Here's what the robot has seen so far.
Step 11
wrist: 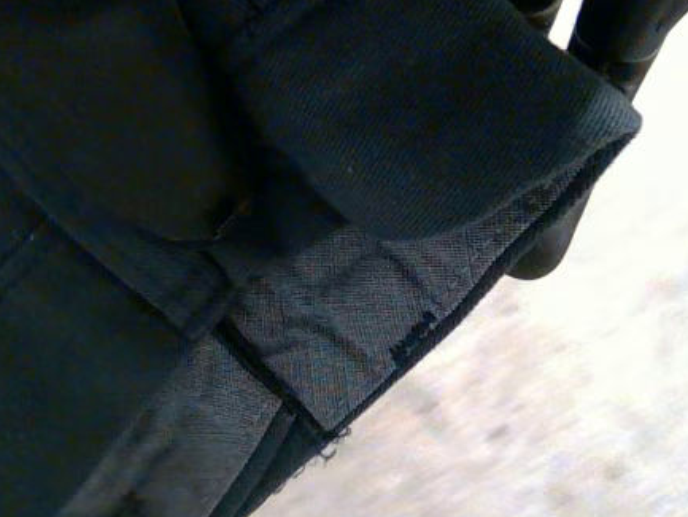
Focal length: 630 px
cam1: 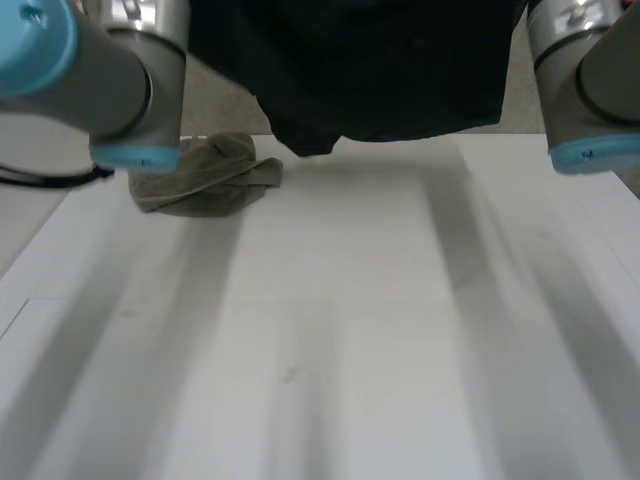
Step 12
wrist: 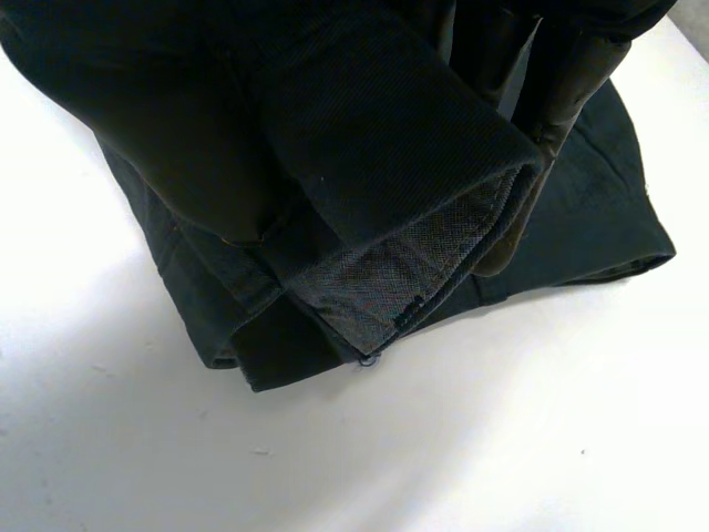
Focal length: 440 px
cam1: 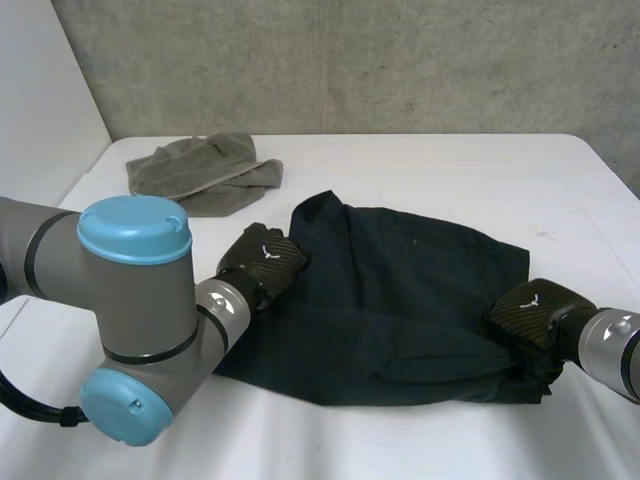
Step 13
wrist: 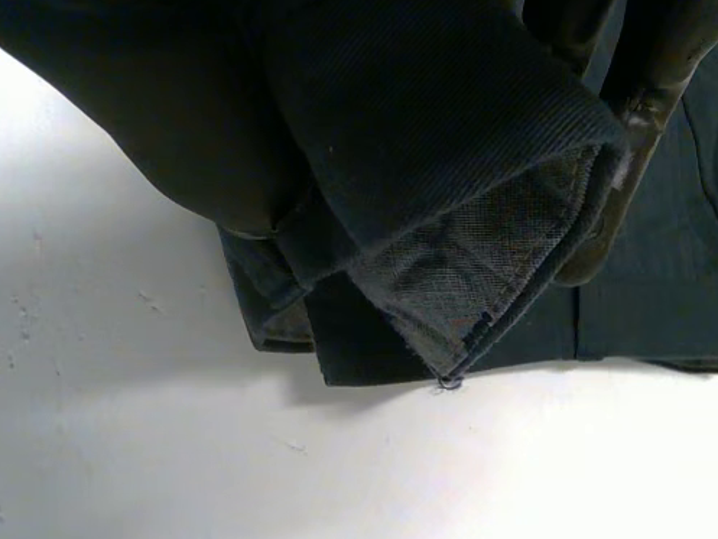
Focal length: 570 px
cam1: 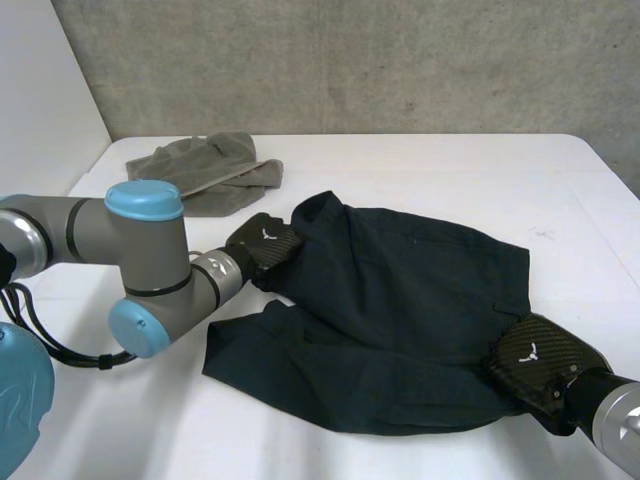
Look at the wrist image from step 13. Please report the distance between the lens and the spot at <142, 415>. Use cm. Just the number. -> 16.0
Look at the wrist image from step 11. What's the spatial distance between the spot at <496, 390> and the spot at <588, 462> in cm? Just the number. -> 9.5
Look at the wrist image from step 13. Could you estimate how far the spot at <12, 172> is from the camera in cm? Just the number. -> 15.9
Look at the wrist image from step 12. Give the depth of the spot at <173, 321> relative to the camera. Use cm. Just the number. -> 16.8
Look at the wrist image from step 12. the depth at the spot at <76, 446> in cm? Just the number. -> 14.0
